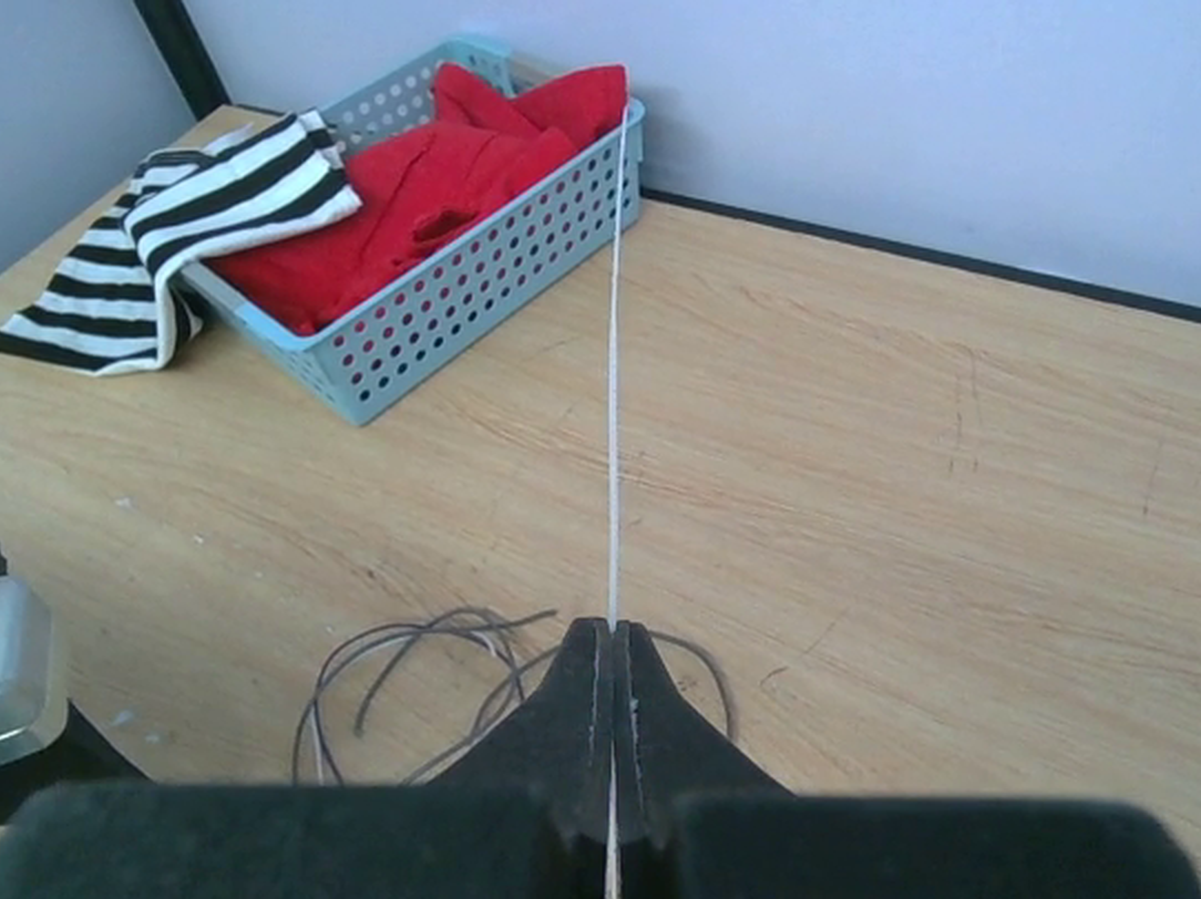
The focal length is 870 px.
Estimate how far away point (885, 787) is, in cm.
39.3
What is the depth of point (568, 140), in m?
0.564
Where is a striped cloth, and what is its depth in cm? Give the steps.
Pixel: (114, 315)
Edge pixels: (35, 359), (324, 124)
Size in pixels = √((324 - 35)² + (359 - 124)²) = 372 px
Physical size ≈ 27.3 cm
Depth = focal length · physical size / size in pixels = 870 · 27.3 / 372 = 63.8 cm
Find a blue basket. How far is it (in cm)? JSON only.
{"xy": [444, 304], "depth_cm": 55.1}
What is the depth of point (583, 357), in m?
0.576
